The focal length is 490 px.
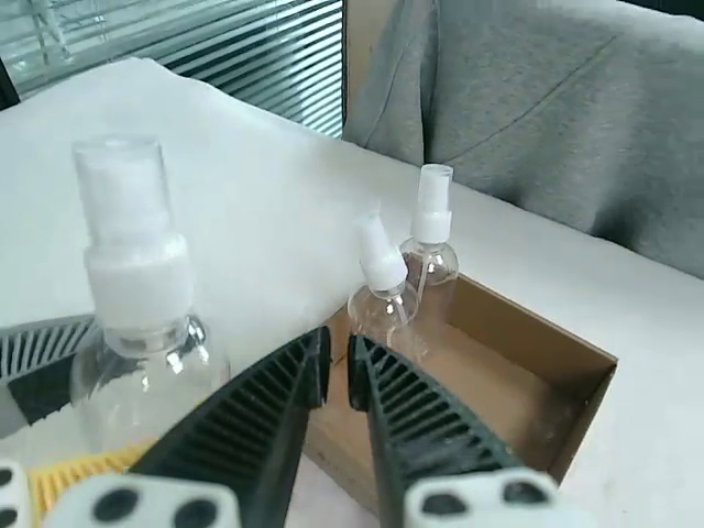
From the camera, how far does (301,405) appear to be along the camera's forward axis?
111 mm

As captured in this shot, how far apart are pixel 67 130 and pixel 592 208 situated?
23.63 inches

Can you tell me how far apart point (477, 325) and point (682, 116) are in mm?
238

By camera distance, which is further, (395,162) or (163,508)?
(395,162)

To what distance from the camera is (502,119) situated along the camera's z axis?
1.664 feet

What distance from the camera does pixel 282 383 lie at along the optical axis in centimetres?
11.0

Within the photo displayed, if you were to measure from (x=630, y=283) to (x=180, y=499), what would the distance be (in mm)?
475

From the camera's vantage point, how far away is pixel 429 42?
1.634 ft

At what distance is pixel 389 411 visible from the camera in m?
0.101

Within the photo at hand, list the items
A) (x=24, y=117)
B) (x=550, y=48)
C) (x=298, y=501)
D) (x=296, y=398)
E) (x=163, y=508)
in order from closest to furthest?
1. (x=163, y=508)
2. (x=296, y=398)
3. (x=298, y=501)
4. (x=550, y=48)
5. (x=24, y=117)

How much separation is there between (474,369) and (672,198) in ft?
0.804

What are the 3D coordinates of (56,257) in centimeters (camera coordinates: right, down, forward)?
(-27.4, -0.6, 44.9)

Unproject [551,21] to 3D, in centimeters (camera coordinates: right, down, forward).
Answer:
(16.4, -20.9, 42.8)

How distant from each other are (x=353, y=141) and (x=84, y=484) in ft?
1.939

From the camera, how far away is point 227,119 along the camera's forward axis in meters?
0.627

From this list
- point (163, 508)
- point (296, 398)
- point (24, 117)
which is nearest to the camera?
point (163, 508)

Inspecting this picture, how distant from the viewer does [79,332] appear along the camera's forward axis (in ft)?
0.522

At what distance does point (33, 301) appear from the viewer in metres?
0.412

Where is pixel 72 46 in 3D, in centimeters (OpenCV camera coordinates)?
(-45.4, -34.2, 78.0)

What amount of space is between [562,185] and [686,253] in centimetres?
13.0

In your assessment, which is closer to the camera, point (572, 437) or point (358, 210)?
point (572, 437)

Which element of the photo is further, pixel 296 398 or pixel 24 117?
pixel 24 117

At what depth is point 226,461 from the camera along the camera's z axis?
0.086 meters
